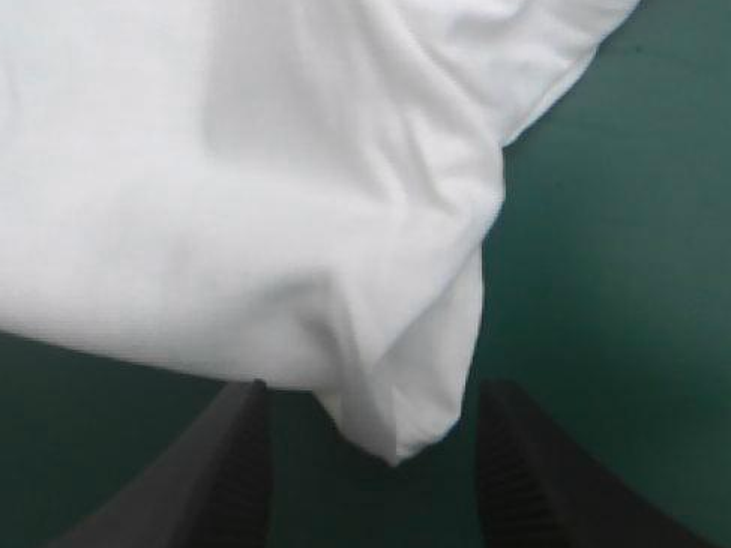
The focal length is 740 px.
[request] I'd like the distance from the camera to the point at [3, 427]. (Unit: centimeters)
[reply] It's roughly 17.3 cm from the lens.
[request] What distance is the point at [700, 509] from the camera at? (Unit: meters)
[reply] 0.146 m, roughly.
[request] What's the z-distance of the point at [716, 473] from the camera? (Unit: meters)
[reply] Close to 0.145 m.
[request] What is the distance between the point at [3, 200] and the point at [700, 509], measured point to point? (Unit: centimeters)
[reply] They're about 15.6 cm apart.
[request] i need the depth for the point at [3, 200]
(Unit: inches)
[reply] Close to 6.4 in.
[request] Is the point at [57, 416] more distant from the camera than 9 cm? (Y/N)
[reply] Y
